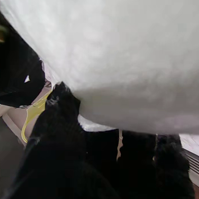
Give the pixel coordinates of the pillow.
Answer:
(147, 53)

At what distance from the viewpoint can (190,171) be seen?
1.253 feet

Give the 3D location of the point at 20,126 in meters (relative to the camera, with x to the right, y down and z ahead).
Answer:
(-0.386, 0.135, 0.751)

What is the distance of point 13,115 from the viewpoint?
2.664ft

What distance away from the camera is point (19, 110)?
2.683ft

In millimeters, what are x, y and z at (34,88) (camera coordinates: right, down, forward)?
(-77, -13, 185)

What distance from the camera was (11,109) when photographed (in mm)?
847

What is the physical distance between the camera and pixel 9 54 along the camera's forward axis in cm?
10.5

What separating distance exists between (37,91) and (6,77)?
0.084 meters

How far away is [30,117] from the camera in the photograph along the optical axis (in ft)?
1.013

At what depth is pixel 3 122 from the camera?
804 mm

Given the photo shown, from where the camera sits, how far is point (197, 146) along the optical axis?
1.101 ft
